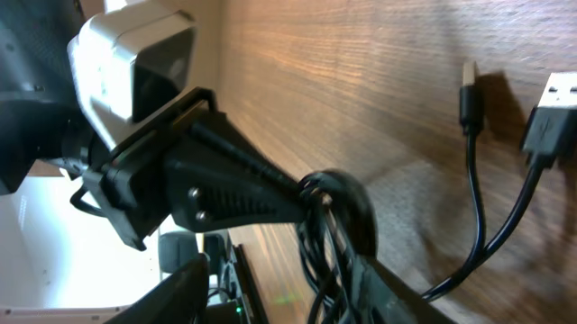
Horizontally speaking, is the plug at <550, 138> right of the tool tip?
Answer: yes
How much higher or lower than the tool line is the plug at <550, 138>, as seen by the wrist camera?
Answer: up 3.7 cm
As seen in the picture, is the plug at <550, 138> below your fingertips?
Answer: no
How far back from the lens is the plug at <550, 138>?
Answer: 10.1 cm
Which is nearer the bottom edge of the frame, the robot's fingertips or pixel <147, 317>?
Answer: pixel <147, 317>
